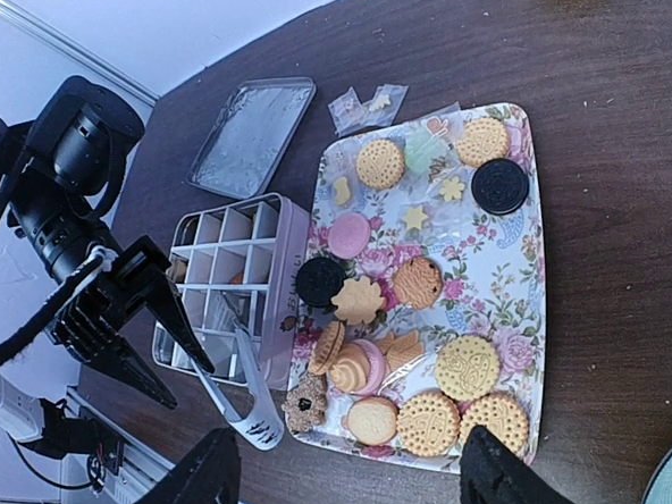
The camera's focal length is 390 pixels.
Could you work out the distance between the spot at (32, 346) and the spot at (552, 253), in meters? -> ~0.894 meters
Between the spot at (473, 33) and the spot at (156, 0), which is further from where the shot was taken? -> the spot at (156, 0)
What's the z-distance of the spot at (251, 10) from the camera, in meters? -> ~0.598 meters
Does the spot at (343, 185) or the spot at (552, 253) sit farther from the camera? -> the spot at (343, 185)
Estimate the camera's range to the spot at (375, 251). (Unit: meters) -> ~0.339 meters
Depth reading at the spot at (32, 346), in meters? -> ~0.615 meters
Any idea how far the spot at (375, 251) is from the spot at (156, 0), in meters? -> ~0.654 meters
